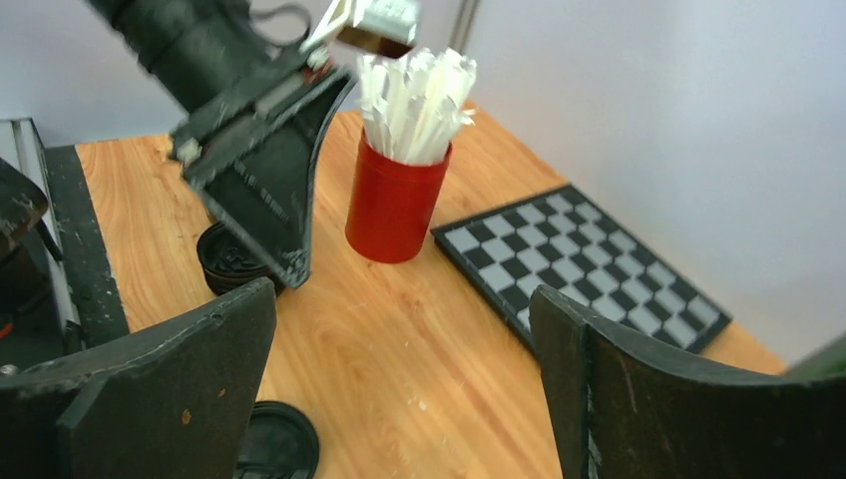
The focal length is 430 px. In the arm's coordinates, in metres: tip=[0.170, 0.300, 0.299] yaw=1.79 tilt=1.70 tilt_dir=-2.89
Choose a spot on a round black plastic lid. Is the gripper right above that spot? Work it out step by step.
Round black plastic lid: at (280, 449)
Going straight down, the gripper lands: below the picture
Gap right in the picture ~ -0.049 m
Gap up in the picture ~ 0.047 m
Picture right, in the arm's axes = (cos(yaw), sin(yaw)) = (cos(1.79), sin(1.79)) = (-0.217, 0.976)
Picture up, in the arm's axes = (-sin(yaw), cos(yaw)) = (-0.976, -0.217)
Move = gap right * picture right + gap up * picture up = -0.049 * (-0.217, 0.976) + 0.047 * (-0.976, -0.217) = (-0.035, -0.058) m
Goal = tip + move = (0.170, 0.300) + (-0.035, -0.058) = (0.135, 0.242) m
Length of the move = sqrt((-0.035)**2 + (-0.058)**2) = 0.068 m
Lined up (within 0.02 m)? 0.068 >= 0.02, so no
